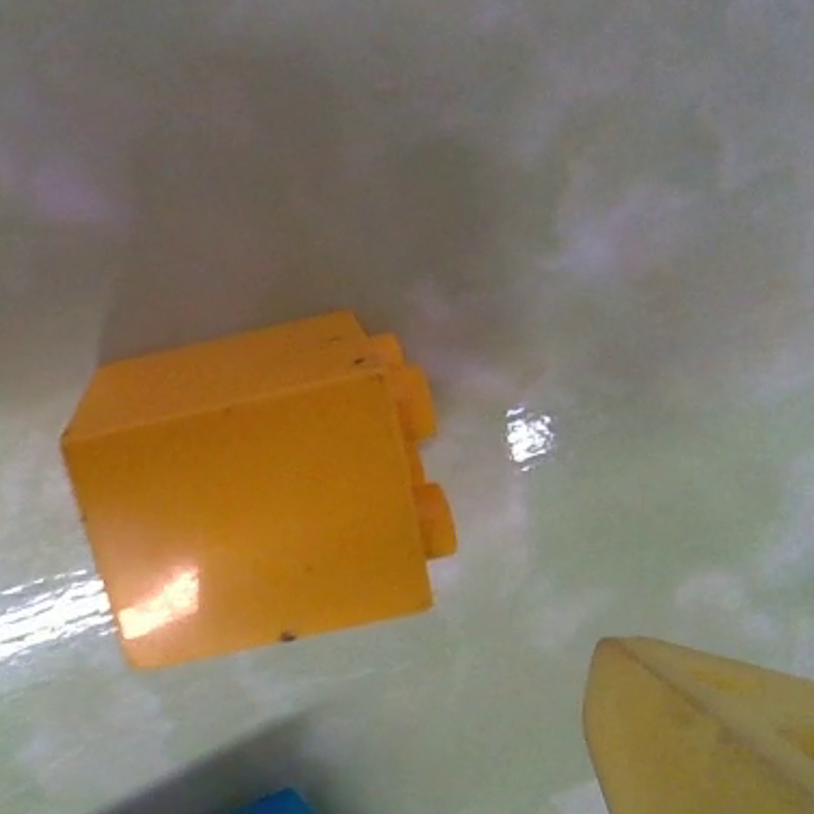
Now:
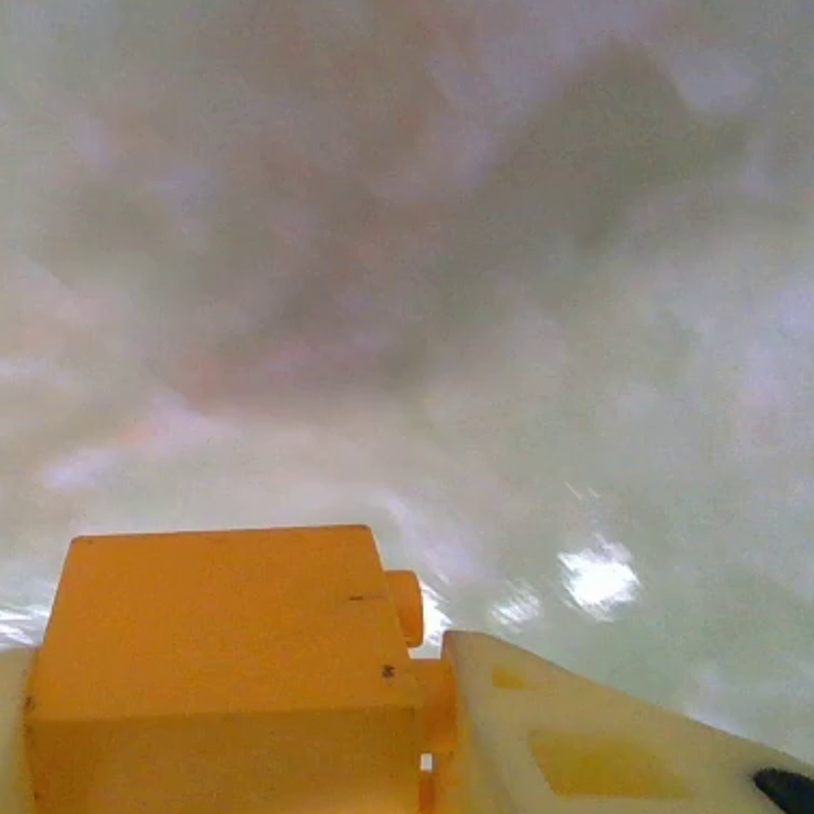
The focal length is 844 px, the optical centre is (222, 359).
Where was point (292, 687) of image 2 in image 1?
moved
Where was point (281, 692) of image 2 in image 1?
moved
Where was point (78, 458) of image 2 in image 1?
out of view
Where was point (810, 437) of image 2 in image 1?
out of view
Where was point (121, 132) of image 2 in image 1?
out of view
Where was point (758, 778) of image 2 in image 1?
on the gripper
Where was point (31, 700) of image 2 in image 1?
on the gripper
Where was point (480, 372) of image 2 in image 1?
out of view
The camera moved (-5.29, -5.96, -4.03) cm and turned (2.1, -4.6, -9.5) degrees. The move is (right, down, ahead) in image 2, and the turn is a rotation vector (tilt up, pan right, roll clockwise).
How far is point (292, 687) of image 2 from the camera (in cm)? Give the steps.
In image 1: it moved, so can't triangulate
Depth by eye ≈ 7.7 cm
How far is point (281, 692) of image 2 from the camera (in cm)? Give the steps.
In image 1: it moved, so can't triangulate
Depth by eye ≈ 7.6 cm
